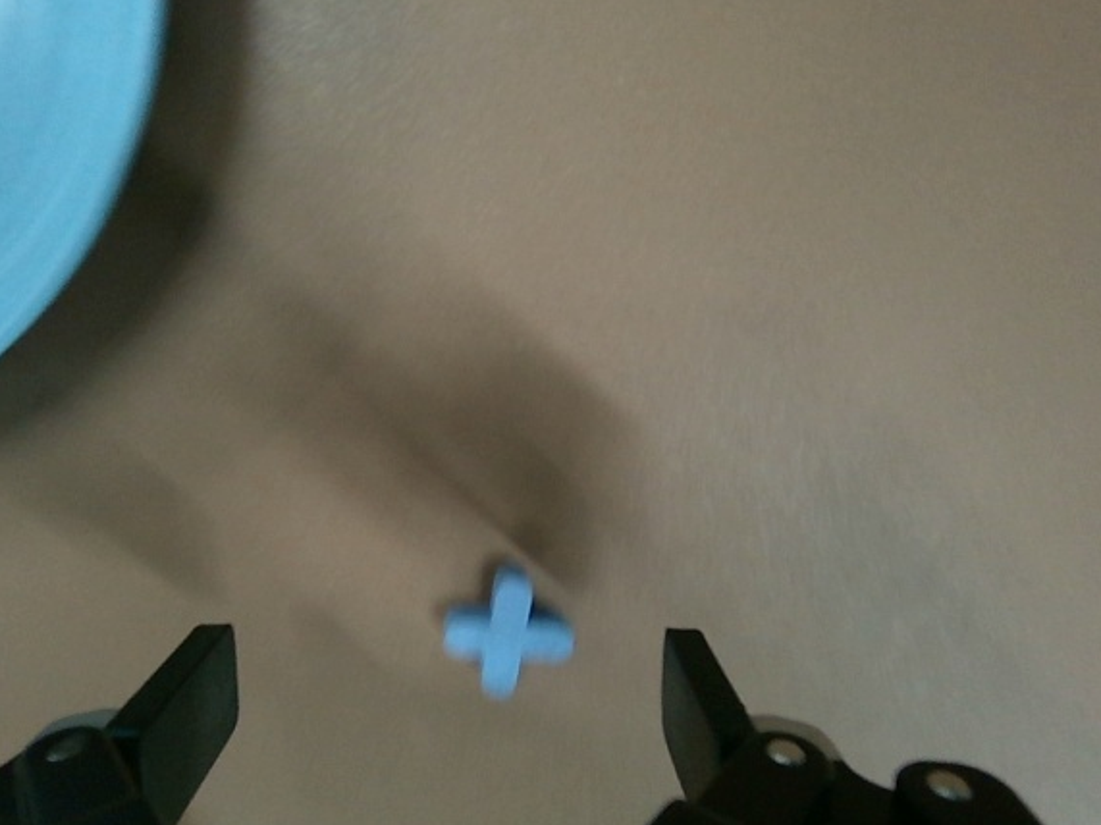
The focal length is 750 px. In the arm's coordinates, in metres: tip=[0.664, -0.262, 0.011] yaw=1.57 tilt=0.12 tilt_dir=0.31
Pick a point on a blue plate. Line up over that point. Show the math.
Blue plate: pixel (16, 26)
Where the gripper would land: (449, 650)
Gap right in the picture ~ -0.078 m
Gap up in the picture ~ 0.135 m
Picture right, in the arm's axes = (cos(yaw), sin(yaw)) = (cos(1.57), sin(1.57)) = (0.001, 1.000)
Picture up, in the arm's axes = (-sin(yaw), cos(yaw)) = (-1.000, 0.001)
Move = gap right * picture right + gap up * picture up = -0.078 * (0.001, 1.000) + 0.135 * (-1.000, 0.001) = (-0.135, -0.078) m
Goal = tip + move = (0.664, -0.262) + (-0.135, -0.078) = (0.529, -0.340) m
Distance to move = sqrt((-0.135)**2 + (-0.078)**2) = 0.156 m
Lined up already (within 0.02 m)? 0.156 >= 0.02, so no
